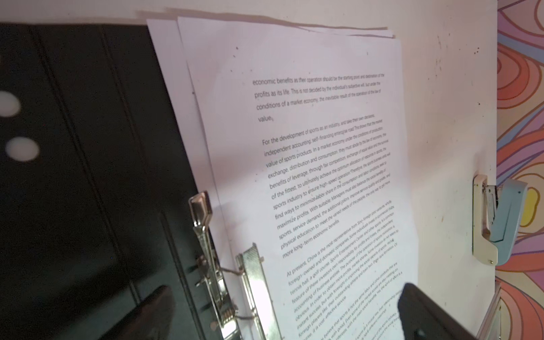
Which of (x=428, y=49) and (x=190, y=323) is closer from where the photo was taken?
(x=190, y=323)

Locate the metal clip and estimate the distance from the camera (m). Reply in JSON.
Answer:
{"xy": [258, 288], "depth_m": 0.141}

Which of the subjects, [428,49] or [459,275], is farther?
[459,275]

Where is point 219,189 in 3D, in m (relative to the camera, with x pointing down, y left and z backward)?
(0.010, 0.028, -0.125)

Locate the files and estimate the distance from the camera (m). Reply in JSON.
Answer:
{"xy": [307, 148], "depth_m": 0.160}

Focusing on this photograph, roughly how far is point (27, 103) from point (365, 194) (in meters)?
0.214

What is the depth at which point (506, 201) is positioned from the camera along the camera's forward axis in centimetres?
35.9

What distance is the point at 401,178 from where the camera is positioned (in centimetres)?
24.0

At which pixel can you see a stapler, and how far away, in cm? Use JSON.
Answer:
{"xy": [497, 218], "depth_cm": 37.4}

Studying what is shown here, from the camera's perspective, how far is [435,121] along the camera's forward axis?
0.286m

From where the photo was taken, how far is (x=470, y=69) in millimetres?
352

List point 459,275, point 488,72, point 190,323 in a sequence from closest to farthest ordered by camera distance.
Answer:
point 190,323 → point 459,275 → point 488,72

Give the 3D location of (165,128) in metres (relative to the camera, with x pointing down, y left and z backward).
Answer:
(-0.018, 0.049, -0.109)

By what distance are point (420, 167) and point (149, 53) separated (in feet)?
0.950

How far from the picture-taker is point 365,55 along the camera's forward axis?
19.2cm

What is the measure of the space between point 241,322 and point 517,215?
47.6 centimetres

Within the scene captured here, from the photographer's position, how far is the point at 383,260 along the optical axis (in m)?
0.226

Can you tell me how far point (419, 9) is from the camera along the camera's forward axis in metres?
0.247

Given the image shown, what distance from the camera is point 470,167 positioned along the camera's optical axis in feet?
1.236

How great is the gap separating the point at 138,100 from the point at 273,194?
85 millimetres
